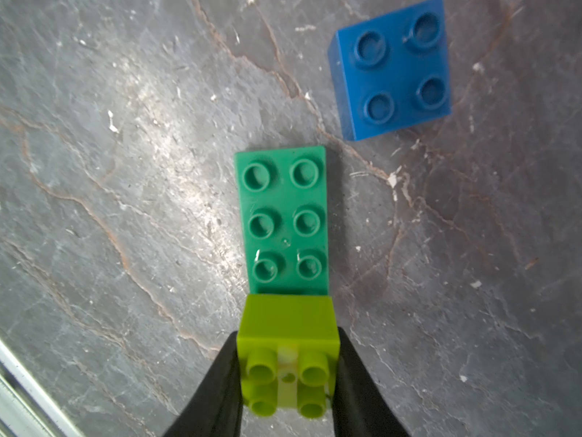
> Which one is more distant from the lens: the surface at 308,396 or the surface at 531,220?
the surface at 531,220
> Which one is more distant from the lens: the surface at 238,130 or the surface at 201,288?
the surface at 201,288
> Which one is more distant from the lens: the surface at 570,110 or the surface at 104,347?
the surface at 104,347
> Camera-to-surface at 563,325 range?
roughly 12.6 centimetres
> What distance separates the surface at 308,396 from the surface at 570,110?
roughly 14.1 centimetres
